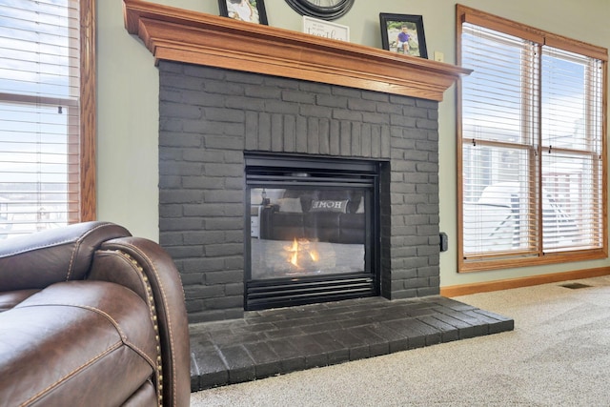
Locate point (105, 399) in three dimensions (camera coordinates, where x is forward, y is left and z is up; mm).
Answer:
(618, 340, -334)

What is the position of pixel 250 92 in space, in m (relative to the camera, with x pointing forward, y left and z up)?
(2.01, 0.30, 0.61)

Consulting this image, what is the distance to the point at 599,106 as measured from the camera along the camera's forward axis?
3.44m

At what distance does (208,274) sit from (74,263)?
1041 millimetres

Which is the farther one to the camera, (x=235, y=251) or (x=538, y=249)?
(x=538, y=249)

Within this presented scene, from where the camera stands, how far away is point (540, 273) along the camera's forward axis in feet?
10.2

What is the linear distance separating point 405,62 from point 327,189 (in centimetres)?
92

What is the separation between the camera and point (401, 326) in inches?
74.7

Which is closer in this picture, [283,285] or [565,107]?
[283,285]

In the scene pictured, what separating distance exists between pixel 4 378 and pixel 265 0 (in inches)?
86.1

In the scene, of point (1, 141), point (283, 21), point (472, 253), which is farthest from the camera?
point (472, 253)

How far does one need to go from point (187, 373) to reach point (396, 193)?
1.81 metres

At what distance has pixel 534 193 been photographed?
3059 mm

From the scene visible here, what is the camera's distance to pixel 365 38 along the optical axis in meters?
2.38

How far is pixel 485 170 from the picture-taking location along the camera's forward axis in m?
2.84

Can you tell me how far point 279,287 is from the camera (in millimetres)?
2215

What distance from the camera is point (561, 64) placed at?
3227mm

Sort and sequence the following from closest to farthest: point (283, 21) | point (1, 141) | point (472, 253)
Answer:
point (1, 141) → point (283, 21) → point (472, 253)

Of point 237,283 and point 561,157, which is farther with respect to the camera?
point 561,157

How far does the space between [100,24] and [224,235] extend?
4.01ft

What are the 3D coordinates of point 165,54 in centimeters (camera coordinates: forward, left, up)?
(180, 69, 74)

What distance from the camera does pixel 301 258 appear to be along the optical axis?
235 centimetres

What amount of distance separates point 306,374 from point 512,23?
9.96ft
